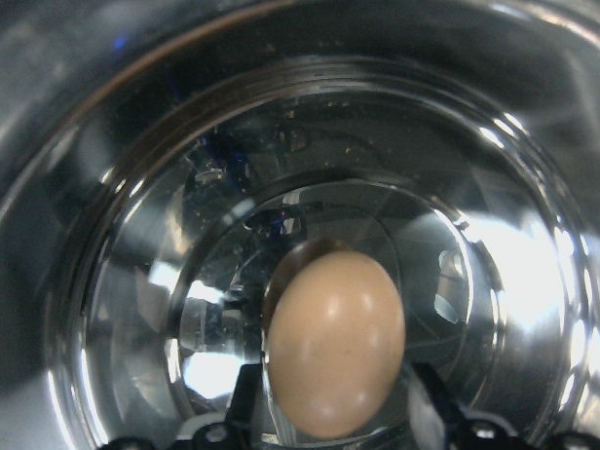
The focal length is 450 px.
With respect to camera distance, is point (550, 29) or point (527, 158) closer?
point (550, 29)

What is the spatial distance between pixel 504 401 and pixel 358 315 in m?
0.098

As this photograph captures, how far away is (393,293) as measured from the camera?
0.152 metres

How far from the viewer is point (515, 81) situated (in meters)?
0.134

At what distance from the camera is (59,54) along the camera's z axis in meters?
0.095

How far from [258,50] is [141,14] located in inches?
1.49

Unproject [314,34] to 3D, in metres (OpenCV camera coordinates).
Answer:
(0.004, -0.052, 0.122)

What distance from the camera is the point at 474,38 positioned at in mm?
119

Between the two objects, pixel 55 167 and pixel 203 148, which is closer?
pixel 55 167

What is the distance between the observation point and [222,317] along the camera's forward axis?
0.173 m

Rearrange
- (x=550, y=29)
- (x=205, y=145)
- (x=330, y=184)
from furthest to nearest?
(x=330, y=184), (x=205, y=145), (x=550, y=29)

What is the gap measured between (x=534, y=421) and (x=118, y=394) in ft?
0.541

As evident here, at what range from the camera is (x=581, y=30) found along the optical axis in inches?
4.13

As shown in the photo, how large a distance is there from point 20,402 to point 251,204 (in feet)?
0.309

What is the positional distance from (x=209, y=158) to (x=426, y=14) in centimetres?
8.2

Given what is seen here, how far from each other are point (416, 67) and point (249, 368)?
0.110 meters

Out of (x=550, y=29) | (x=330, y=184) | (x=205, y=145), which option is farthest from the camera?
(x=330, y=184)

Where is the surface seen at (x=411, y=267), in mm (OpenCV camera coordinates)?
(46, 18, 187)

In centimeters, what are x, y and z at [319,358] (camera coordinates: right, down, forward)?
(0.6, 4.1, 13.9)

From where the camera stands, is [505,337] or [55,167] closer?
[55,167]

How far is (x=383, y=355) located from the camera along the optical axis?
14.3cm

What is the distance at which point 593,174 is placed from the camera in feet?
0.495

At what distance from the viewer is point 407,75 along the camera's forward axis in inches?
5.61
